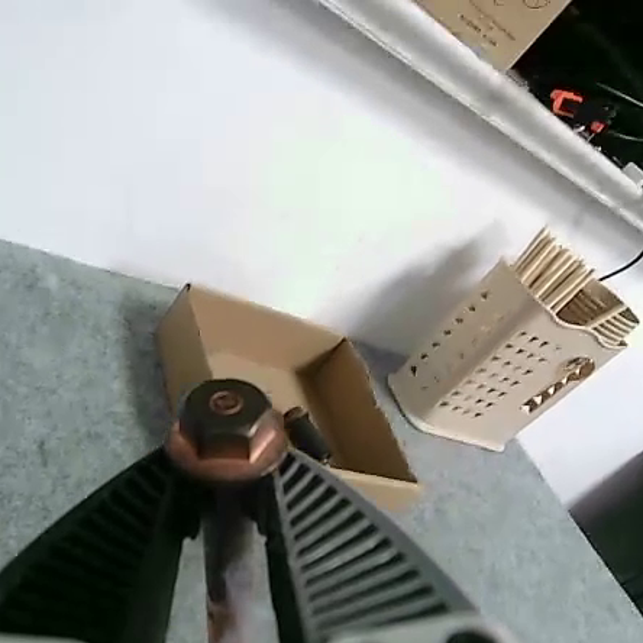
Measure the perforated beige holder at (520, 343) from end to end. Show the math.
Physical span ≈ 19.2 cm
Edge pixels: (433, 433), (591, 275)
Apparent span = √((591 − 433)² + (433 − 275)²) = 223 px
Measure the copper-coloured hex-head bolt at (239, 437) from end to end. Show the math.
Physical span ≈ 2.0 cm
Edge pixels: (180, 411), (282, 457)
Apparent span = √((282 − 180)² + (457 − 411)²) = 112 px
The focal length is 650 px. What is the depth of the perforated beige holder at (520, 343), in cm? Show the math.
Distance from the camera = focal length × physical span / apparent span = 650 × 19.2 / 223 = 56.0 cm
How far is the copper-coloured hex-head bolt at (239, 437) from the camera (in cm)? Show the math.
Distance from the camera = focal length × physical span / apparent span = 650 × 2.0 / 112 = 11.6 cm
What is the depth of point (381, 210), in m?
0.54
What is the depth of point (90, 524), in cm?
10.2
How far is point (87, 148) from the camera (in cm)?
42.6
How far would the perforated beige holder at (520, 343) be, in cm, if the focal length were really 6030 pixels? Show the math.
Distance from the camera = focal length × physical span / apparent span = 6030 × 19.2 / 223 = 519.2 cm
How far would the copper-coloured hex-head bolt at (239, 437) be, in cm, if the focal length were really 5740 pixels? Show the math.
Distance from the camera = focal length × physical span / apparent span = 5740 × 2.0 / 112 = 102.5 cm
